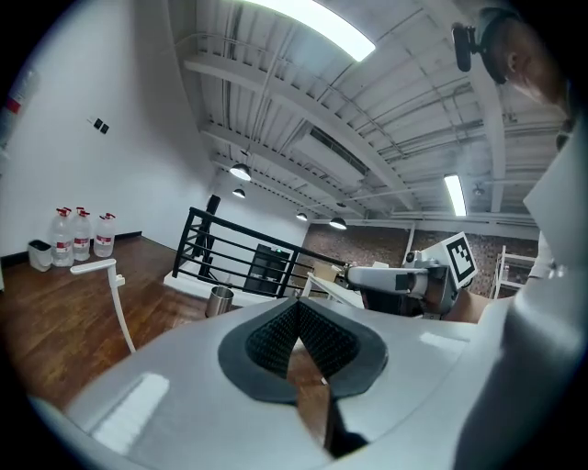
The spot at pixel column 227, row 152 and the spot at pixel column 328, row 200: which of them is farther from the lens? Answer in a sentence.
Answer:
Between the spot at pixel column 227, row 152 and the spot at pixel column 328, row 200, the more distant from the lens is the spot at pixel column 328, row 200.
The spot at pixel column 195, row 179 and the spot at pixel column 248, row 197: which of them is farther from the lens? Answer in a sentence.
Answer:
Between the spot at pixel column 195, row 179 and the spot at pixel column 248, row 197, the more distant from the lens is the spot at pixel column 248, row 197.
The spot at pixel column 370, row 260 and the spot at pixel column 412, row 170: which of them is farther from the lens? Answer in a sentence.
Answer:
Between the spot at pixel column 370, row 260 and the spot at pixel column 412, row 170, the more distant from the lens is the spot at pixel column 370, row 260.
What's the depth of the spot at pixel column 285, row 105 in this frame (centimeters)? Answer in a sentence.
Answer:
The spot at pixel column 285, row 105 is at a depth of 148 cm.
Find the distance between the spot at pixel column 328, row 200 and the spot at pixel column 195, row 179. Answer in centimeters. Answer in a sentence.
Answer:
The 3D distance between the spot at pixel column 328, row 200 and the spot at pixel column 195, row 179 comes to 486 cm.
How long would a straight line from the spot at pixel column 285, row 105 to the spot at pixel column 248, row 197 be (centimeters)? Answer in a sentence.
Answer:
The straight-line distance between the spot at pixel column 285, row 105 and the spot at pixel column 248, row 197 is 547 cm.
